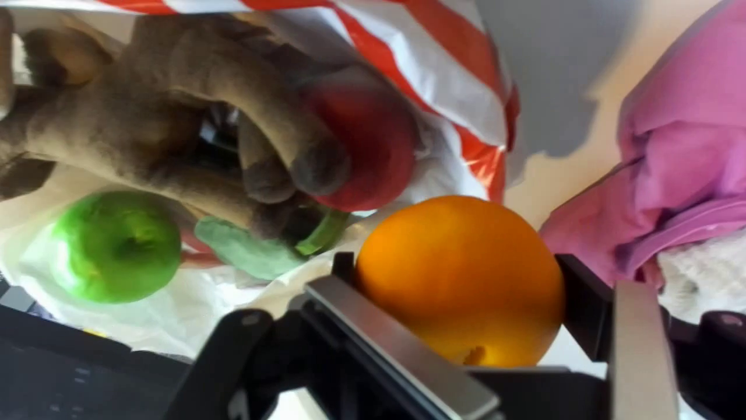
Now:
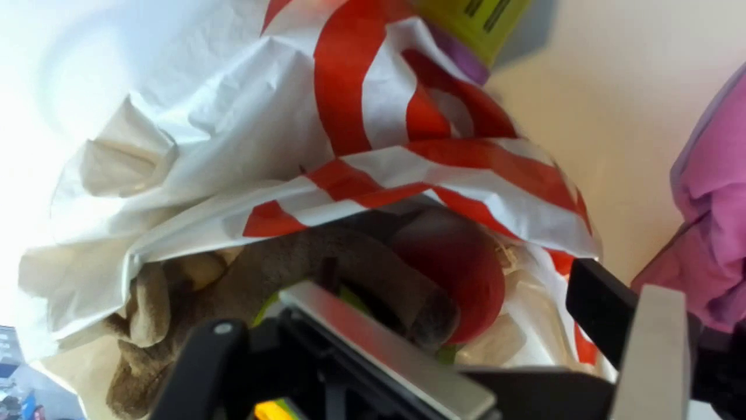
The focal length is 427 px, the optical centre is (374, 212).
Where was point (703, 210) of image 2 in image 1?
[641, 152]
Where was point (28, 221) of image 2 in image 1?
out of view
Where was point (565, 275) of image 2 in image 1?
[468, 161]
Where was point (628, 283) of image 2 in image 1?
[547, 214]
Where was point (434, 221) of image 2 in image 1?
[349, 74]
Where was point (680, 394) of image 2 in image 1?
on the gripper
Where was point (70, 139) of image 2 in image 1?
out of view
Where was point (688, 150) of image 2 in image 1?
[648, 78]
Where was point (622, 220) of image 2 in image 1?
[559, 143]
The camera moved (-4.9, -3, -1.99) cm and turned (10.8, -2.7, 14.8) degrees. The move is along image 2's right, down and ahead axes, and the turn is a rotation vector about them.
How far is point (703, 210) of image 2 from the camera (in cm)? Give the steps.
In image 1: (641, 152)
Lens distortion: small
Without the rotation = (641, 152) rotated by (-10.8, 2.7, -14.8) degrees = (649, 162)
Parallax in x = 649 - 703 = -54 px
Pixels from centre = 649 - 374 = 275 px
Depth = (focal length × move right - pixels from centre × move ahead) / parallax = (427 × (-4.9) - 275 × (-1.99)) / (-54) = (-2092.3 - (-547.25)) / (-54) = -1545.05 / (-54) = 28.6 cm
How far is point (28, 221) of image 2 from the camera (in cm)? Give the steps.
In image 1: out of view, so can't triangulate
Depth ≈ 27.4 cm
